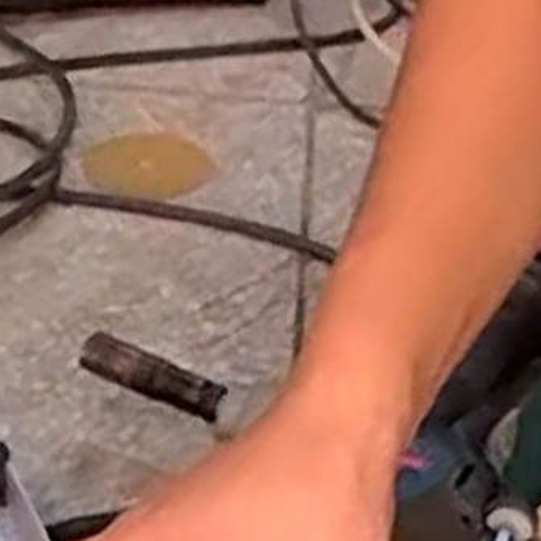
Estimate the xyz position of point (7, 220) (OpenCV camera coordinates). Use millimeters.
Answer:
(-176, -34, 851)

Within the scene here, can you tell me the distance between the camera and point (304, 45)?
1.122m

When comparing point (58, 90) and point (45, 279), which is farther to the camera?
point (58, 90)

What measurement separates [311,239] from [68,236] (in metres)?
0.164

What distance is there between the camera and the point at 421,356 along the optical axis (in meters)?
0.423

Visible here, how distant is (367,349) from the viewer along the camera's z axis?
414 millimetres

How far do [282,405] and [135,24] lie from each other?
0.788m

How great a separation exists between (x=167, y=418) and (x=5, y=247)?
205 mm

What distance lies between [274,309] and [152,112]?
0.916ft

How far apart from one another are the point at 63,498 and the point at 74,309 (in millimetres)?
166

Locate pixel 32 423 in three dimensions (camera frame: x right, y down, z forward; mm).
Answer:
(-132, 85, 698)

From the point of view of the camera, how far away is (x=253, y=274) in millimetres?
836

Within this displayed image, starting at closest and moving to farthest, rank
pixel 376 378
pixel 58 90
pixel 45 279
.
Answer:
pixel 376 378
pixel 45 279
pixel 58 90

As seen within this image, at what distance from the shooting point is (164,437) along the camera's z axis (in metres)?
0.693

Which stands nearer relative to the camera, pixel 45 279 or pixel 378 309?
pixel 378 309

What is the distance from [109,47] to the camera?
3.674ft

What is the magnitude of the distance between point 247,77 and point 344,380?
2.329 ft

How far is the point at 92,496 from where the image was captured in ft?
2.165

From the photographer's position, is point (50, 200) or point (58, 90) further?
point (58, 90)

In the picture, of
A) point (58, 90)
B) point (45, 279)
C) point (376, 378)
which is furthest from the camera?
point (58, 90)

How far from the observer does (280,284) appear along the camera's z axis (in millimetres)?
830

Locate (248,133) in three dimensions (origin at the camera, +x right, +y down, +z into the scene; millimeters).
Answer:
(-17, -104, 997)

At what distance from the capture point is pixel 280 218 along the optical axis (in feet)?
2.941
